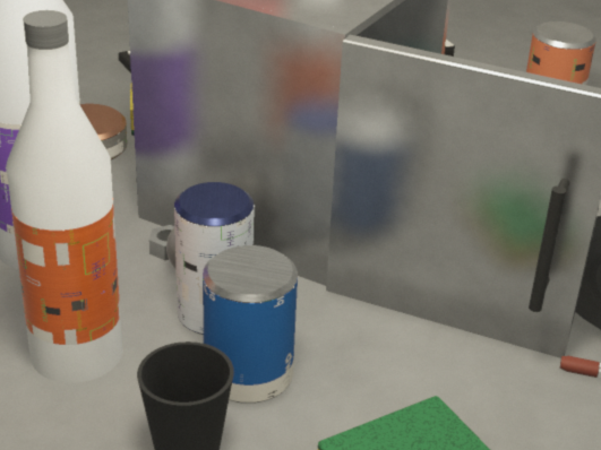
Find the real distance, not the image one, between point (396, 335) and the bottle at (63, 218). I need it in cm. 31.9
Give the depth of the bottle at (63, 218) relative to the camera. I need it in cm. 80.3
For the log: distance between the cup at (186, 424) and point (28, 124) (cm)? 24.3
How distant is point (18, 189) from point (162, 352) (cm)? 15.9
camera to the cup at (186, 424) distance pls
I need it in cm. 77.4
If you stretched a string from point (358, 39) straight to point (530, 192), how long would it be (cm)? 18.6
Tell me if point (358, 39) is nearer to the camera than 37 centimeters. True or false? False
what is distance of point (162, 352) to the camera
I need it in cm. 81.1
